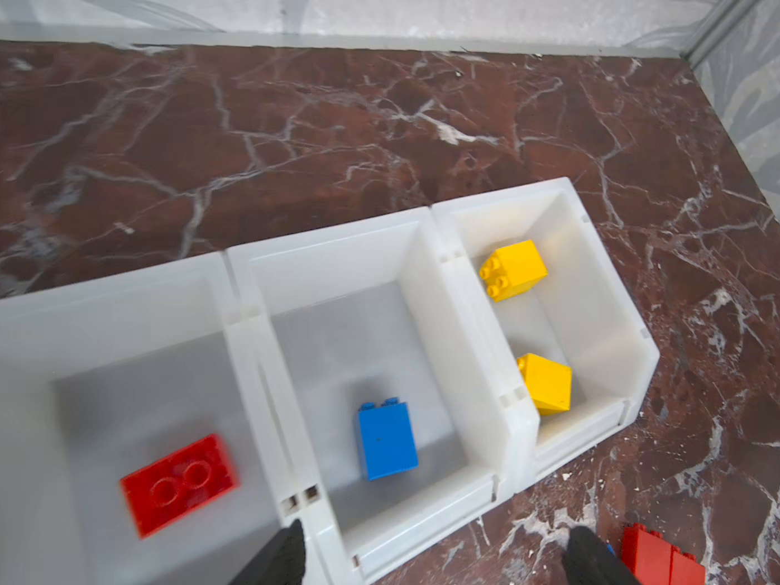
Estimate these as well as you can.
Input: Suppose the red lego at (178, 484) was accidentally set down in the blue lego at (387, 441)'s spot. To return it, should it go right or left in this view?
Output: left
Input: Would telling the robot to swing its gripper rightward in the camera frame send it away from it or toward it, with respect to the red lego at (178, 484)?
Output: away from it
